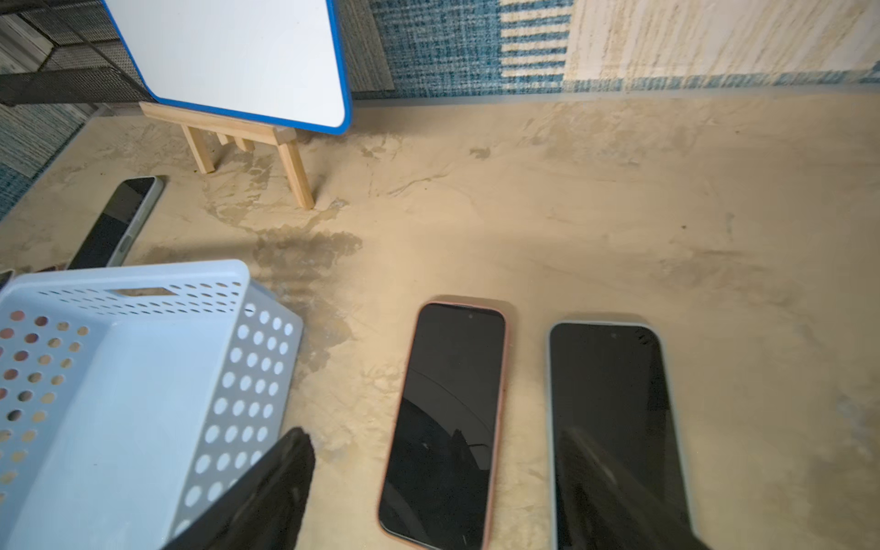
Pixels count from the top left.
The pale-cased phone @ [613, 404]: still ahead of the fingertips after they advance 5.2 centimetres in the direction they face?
Yes
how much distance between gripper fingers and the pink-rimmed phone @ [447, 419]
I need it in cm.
13.4 centimetres
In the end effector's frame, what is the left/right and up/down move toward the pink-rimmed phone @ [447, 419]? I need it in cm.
0.8 centimetres right, 9.8 centimetres down
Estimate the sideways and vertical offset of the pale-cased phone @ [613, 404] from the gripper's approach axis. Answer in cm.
11.6 centimetres right, 7.5 centimetres down
